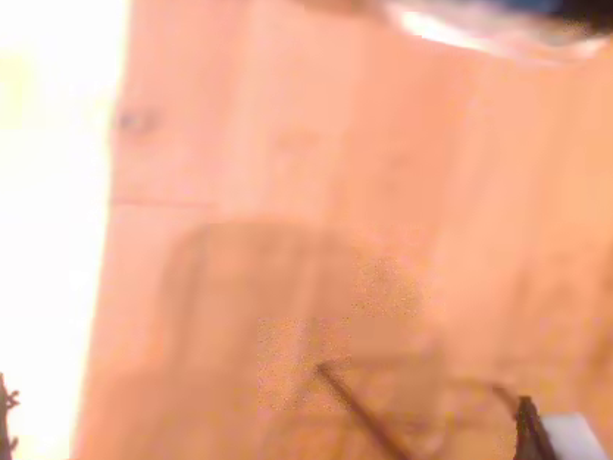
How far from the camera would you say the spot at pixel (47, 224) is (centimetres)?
Around 28.8cm.
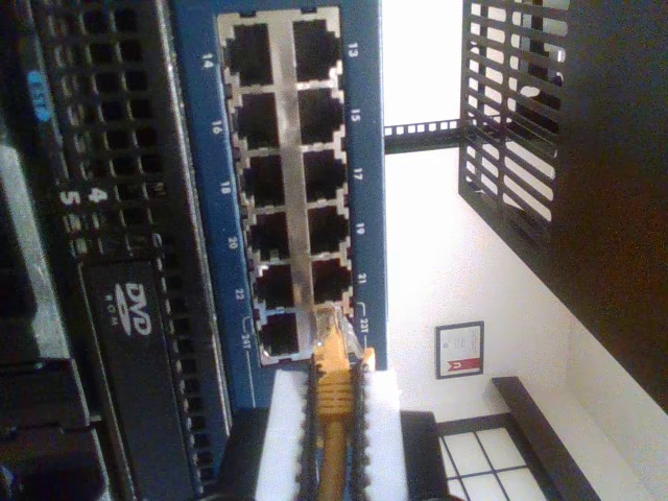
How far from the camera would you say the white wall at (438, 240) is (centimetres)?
Around 405.0cm.
